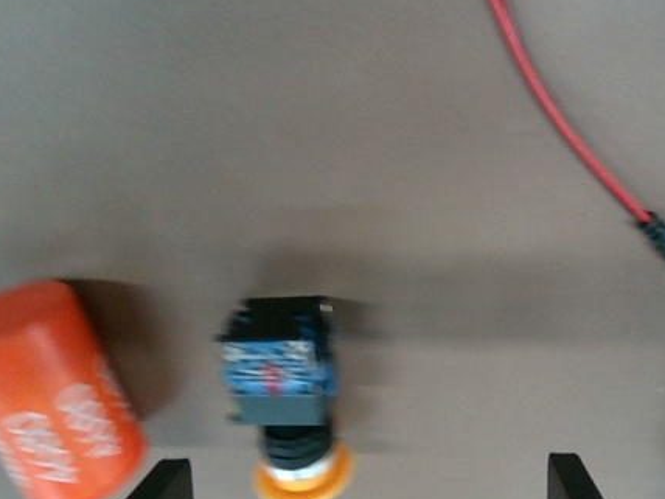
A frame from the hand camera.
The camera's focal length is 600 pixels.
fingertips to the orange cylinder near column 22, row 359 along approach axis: 45 mm
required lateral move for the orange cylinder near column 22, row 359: left
